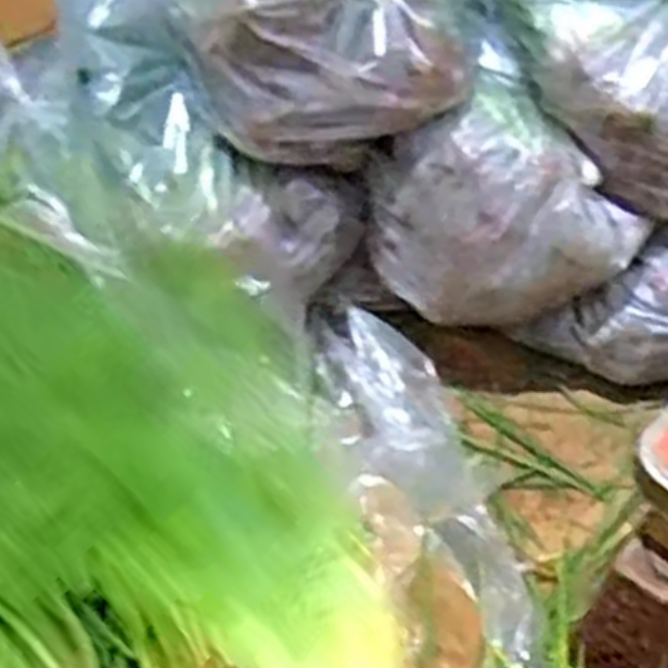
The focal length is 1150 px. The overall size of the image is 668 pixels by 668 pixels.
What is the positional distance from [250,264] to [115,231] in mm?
114

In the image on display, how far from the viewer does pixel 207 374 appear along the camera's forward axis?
3.229ft

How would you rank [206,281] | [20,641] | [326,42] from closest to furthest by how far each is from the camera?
[20,641], [326,42], [206,281]

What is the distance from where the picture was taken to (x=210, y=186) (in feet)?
3.293

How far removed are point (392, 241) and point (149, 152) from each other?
226 millimetres

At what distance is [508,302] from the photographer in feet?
3.292

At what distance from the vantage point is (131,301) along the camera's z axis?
0.977 meters

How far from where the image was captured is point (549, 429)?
103.9cm

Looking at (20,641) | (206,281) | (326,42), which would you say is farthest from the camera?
(206,281)

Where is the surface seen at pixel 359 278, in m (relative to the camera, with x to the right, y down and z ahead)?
(0.025, -0.054, 1.127)

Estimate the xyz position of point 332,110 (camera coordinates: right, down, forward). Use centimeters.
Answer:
(-0.1, -17.9, 91.7)

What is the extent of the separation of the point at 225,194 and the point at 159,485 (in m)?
0.633

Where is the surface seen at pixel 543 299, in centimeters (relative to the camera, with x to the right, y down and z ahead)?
(18.5, -3.0, 100.4)

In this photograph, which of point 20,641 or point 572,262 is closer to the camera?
point 20,641

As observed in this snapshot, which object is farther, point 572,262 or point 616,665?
point 572,262

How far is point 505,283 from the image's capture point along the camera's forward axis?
96.9 cm

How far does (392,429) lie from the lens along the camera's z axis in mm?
1019

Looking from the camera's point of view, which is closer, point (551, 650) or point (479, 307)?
point (551, 650)

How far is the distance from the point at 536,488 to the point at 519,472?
0.80 inches

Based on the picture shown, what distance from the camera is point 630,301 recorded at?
0.998 meters

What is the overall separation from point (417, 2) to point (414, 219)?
179 millimetres

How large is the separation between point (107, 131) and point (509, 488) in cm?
46.5

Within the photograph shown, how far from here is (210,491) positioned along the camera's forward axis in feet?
1.298
